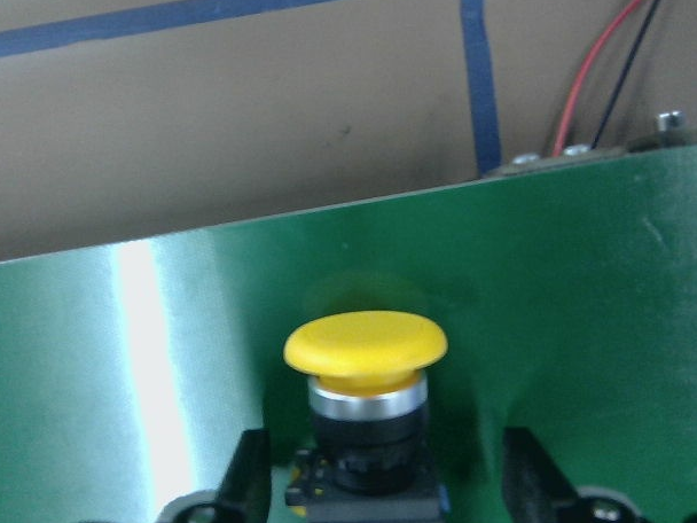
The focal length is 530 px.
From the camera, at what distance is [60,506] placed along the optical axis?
0.161 metres

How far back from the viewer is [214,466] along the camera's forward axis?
6.21 inches

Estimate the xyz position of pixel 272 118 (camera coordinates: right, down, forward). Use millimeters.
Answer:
(-31, -58, 218)

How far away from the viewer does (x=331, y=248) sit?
151 mm

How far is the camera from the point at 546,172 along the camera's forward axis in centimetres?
14.5

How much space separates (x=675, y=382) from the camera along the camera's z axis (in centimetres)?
15.2

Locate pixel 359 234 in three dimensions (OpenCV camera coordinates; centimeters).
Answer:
(0.3, -0.8, 15.0)

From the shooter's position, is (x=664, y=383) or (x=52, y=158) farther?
(x=52, y=158)

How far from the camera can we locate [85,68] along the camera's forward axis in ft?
0.718

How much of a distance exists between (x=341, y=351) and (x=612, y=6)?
0.180 meters

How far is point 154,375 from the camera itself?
0.513 feet

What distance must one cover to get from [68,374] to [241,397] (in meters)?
0.052

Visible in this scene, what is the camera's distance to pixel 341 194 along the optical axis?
219mm

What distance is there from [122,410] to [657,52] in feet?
0.768

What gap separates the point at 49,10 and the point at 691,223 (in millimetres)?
247

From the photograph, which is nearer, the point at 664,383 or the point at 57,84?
the point at 664,383

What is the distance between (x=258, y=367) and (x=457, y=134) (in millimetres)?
124

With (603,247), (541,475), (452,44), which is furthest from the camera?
(452,44)

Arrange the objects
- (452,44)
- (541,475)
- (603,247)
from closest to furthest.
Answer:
1. (541,475)
2. (603,247)
3. (452,44)

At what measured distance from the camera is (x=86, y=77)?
219 millimetres

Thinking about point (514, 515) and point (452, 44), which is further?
point (452, 44)

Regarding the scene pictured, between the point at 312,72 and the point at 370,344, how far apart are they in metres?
0.129

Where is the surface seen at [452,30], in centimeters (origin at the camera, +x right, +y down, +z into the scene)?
(4.1, -9.2, 21.3)
